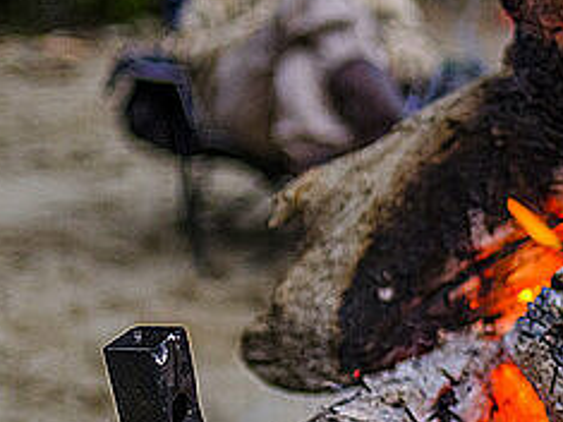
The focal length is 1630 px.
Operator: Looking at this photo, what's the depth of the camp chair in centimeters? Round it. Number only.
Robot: 449
